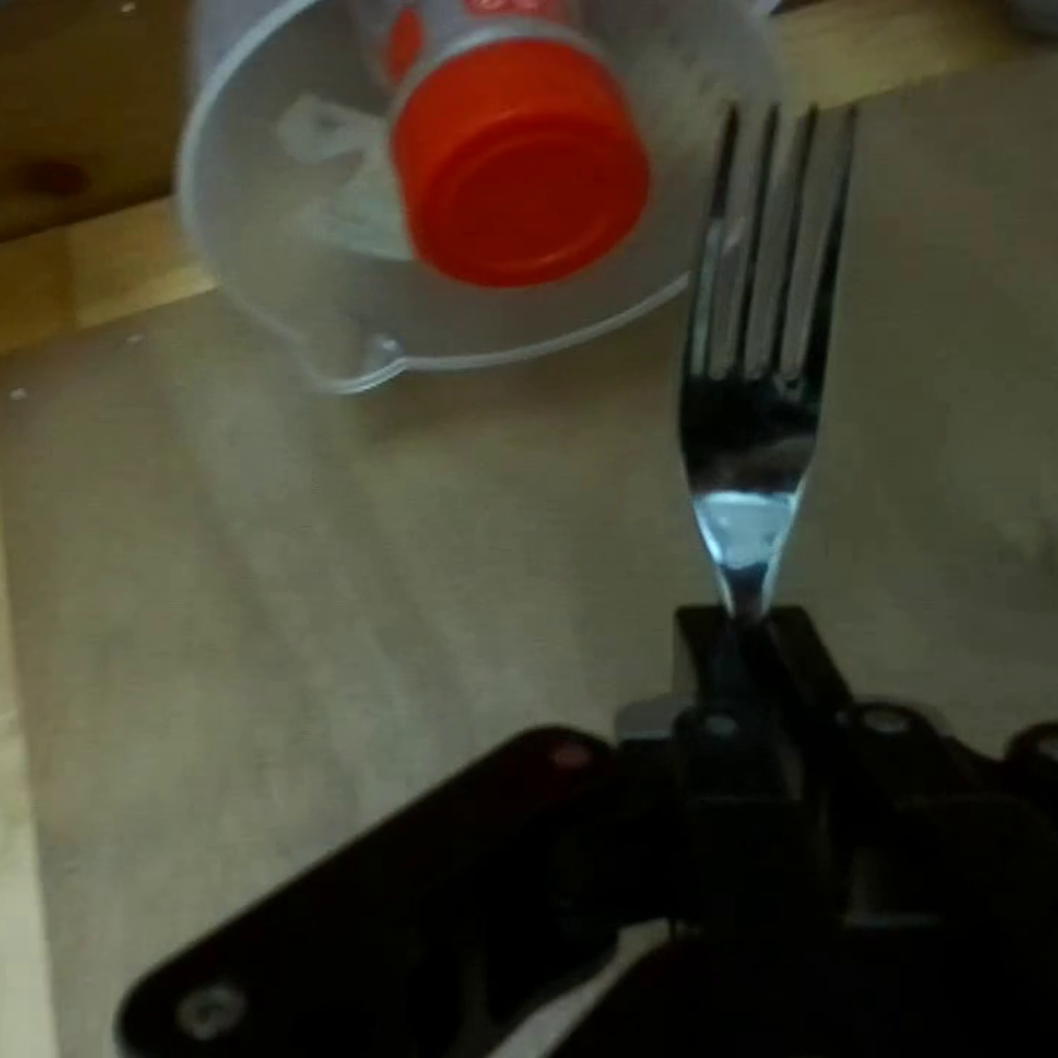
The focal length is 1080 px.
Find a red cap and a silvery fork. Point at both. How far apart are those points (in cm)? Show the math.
Red cap: pixel (520, 162), depth: about 21.6 cm
Silvery fork: pixel (751, 428), depth: about 17.0 cm
Offset across the image: about 6.9 cm
Depth offset = 21.6 - 17.0 = 4.6 cm
Distance = sqrt(offset across the image^2 + depth offset^2) = sqrt(6.9^2 + 4.6^2) = 8.3 cm
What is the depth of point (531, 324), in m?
0.30
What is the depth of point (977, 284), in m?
0.32
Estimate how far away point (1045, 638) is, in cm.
28.2
